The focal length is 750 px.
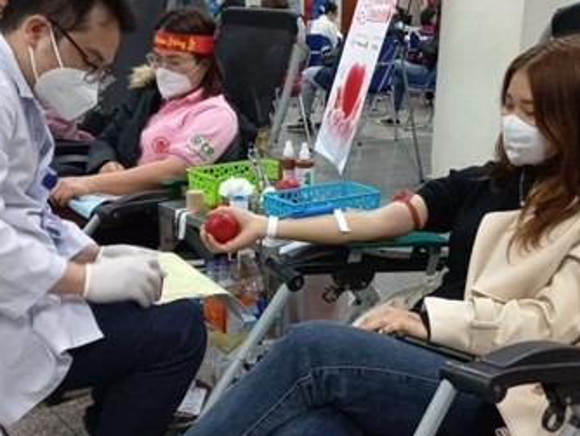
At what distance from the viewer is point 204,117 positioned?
7.46ft

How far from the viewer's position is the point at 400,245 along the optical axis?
1.65 m

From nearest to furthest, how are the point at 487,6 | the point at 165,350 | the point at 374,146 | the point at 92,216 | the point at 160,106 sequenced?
the point at 165,350
the point at 92,216
the point at 160,106
the point at 487,6
the point at 374,146

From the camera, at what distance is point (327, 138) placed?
116 inches

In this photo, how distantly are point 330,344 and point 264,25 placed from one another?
1.63 meters

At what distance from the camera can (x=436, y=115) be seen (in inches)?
177

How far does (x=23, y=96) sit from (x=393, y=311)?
795 millimetres

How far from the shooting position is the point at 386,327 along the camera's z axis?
1390mm

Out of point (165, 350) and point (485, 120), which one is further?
point (485, 120)

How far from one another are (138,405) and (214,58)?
4.00ft

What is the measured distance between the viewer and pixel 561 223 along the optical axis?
1.35 m

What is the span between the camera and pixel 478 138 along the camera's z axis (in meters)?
4.22

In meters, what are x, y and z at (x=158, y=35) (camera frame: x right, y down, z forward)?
(-0.40, -0.56, 2.31)

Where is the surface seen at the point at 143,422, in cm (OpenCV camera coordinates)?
(-29, 40, 149)

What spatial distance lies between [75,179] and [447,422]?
143 cm

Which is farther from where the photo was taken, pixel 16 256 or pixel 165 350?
pixel 165 350

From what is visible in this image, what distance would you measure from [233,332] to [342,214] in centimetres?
65

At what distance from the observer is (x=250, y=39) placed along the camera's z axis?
8.64 ft

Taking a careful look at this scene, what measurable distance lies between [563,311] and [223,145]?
1259 millimetres

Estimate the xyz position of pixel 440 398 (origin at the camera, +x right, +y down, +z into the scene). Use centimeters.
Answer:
(21, 25, 105)

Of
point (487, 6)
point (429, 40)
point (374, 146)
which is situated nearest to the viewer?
point (487, 6)

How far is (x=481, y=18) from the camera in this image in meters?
4.08
